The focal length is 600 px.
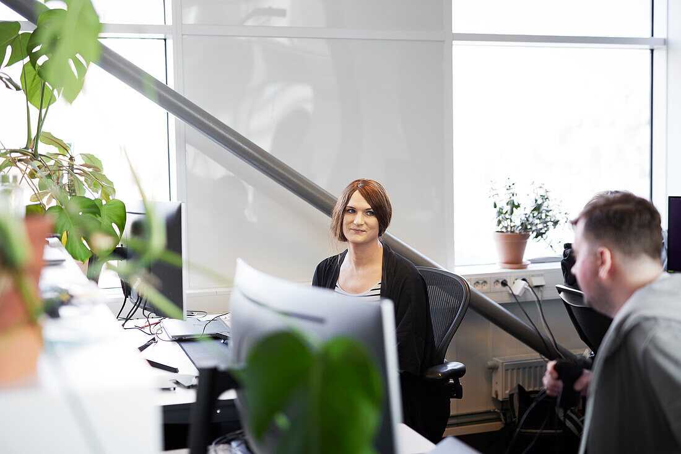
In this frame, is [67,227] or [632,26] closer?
[67,227]

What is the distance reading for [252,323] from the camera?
960mm

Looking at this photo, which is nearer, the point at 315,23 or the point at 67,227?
the point at 67,227

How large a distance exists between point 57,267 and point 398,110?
2383mm

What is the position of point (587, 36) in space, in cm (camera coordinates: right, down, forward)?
(151, -116, 366)

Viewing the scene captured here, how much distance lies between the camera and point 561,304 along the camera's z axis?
3.61m

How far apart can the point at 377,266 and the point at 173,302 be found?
892 mm

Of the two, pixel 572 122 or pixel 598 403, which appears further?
pixel 572 122

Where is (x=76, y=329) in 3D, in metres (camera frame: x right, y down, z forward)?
(-0.33, 0.13, 0.74)

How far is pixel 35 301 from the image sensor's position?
0.40 metres

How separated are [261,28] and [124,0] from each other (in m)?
0.68

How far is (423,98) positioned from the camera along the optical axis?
10.9ft

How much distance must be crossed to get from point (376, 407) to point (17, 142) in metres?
3.02

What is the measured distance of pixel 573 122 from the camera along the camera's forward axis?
3.87 m

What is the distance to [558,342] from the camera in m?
3.62

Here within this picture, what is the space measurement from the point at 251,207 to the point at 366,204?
81cm

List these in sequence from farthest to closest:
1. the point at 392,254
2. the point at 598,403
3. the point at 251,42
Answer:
the point at 251,42 → the point at 392,254 → the point at 598,403

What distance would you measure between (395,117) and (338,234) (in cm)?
98

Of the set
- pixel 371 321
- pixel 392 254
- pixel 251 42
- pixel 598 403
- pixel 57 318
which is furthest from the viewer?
pixel 251 42

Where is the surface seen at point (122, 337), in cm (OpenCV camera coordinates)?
(-28, 14, 76)

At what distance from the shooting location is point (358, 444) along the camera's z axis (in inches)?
13.7

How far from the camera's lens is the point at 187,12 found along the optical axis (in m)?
2.92

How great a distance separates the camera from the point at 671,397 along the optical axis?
3.66 feet
